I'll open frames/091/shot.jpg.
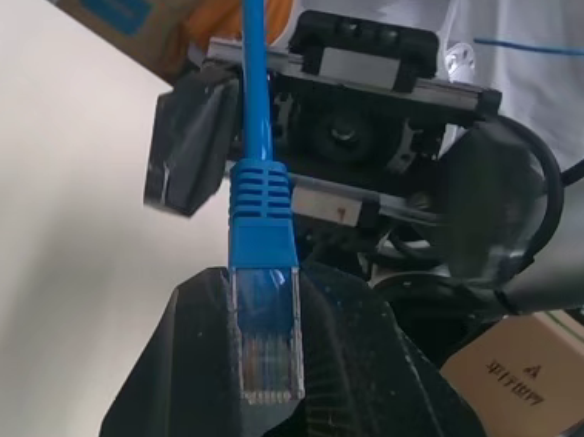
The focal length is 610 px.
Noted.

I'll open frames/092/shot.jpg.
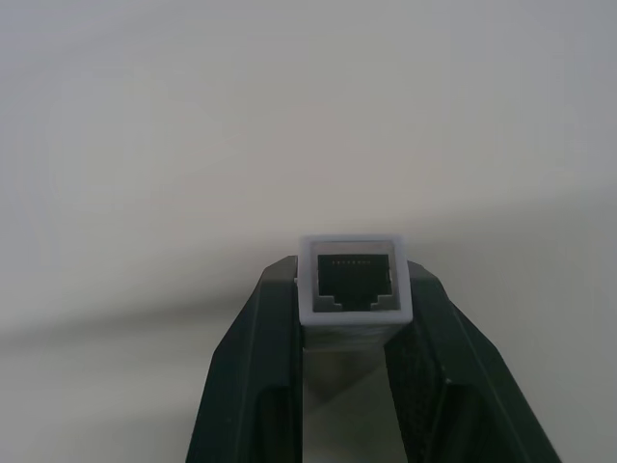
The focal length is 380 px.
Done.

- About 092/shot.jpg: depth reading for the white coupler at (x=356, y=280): 7 cm.
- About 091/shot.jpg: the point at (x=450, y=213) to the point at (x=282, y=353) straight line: 8 cm.
